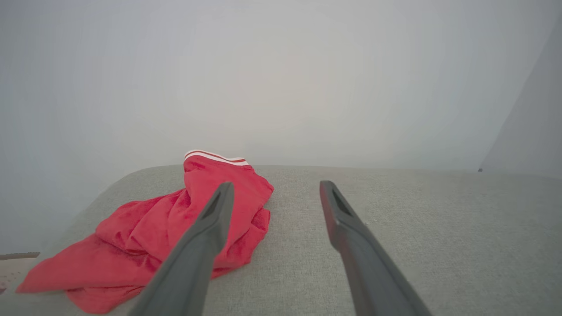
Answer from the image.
Question: Find the depth of the garment at x=167, y=228.
Answer: approx. 21.5 cm

Question: How far off is the point at x=499, y=43 from whoever took this picture?
Answer: approx. 49.6 cm

Question: Estimate how far from the lens the point at x=363, y=62 is.
Answer: approx. 49.1 cm

Question: The point at x=399, y=35 is how far from the camera?
Answer: approx. 46.9 cm

Question: the depth at the point at x=374, y=21?
Answer: approx. 45.3 cm

Question: Check: the point at x=438, y=46 nearer than 80 cm to camera? Write 1 for yes and 0 for no.
Answer: 1

